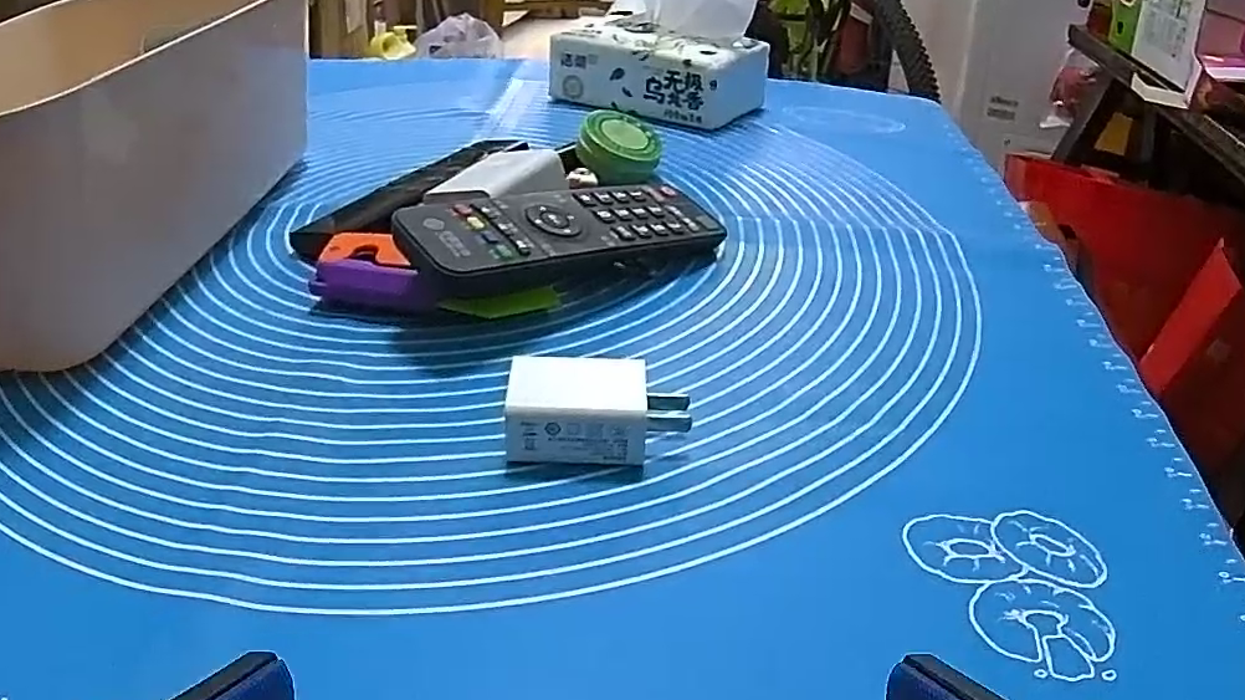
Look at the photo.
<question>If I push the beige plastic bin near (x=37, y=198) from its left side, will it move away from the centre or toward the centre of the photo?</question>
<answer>Toward the centre.</answer>
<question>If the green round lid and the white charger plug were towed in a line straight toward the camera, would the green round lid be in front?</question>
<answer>No.</answer>
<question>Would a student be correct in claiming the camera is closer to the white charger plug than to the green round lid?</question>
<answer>Yes.</answer>
